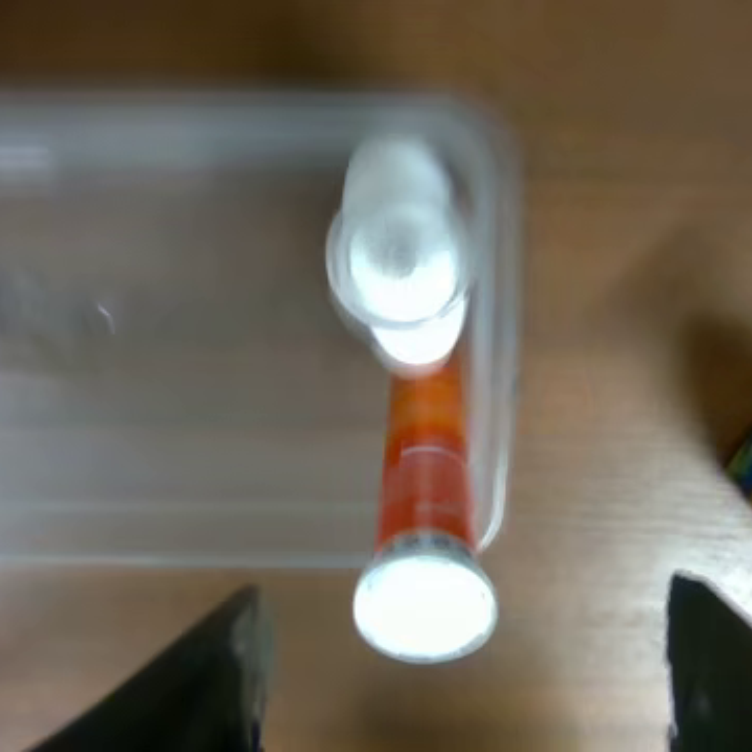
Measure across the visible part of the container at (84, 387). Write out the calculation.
Actual size ~ 20.5 cm
Edge pixels: (145, 560), (150, 92)
Size in the image = sqrt((150 - 145)**2 + (560 - 92)**2) = 468 px
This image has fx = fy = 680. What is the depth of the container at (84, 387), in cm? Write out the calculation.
Distance from the camera = focal length * actual size / size in the image = 680 * 20.5 / 468 = 29.8 cm
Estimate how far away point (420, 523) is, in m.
0.18
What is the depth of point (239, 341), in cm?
28.9
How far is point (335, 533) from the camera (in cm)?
31.1
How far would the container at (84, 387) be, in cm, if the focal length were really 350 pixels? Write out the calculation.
Distance from the camera = focal length * actual size / size in the image = 350 * 20.5 / 468 = 15.3 cm
